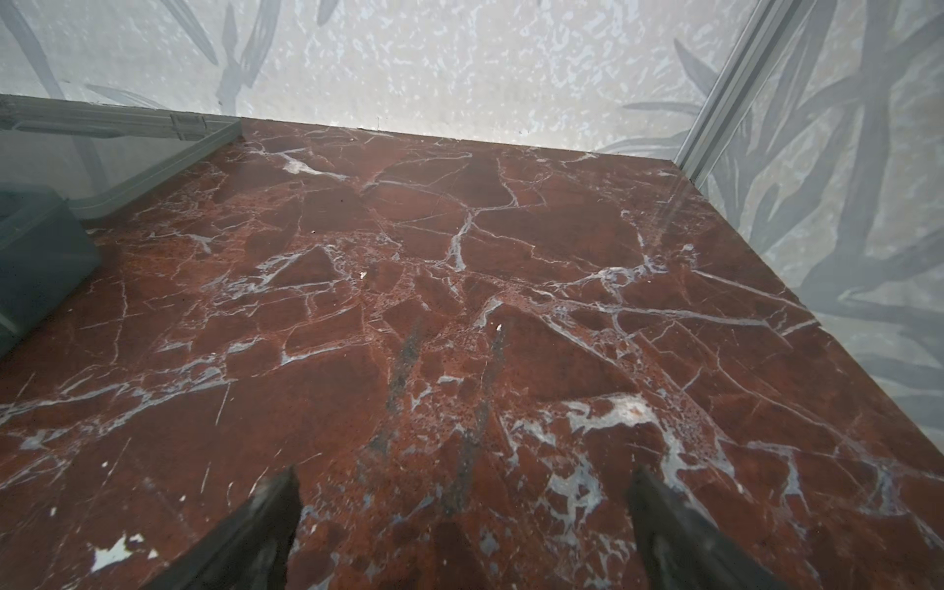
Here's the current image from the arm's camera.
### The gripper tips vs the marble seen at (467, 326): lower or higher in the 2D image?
In the 2D image, the gripper tips appear lower than the marble seen at (467, 326).

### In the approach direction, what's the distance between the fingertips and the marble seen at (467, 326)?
I'd say 12.3 centimetres.

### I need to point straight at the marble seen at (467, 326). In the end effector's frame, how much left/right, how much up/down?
The gripper should go 0.7 centimetres right and 2.5 centimetres down.

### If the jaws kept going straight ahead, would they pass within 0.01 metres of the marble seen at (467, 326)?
Nope.

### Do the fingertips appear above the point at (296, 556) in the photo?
Yep.

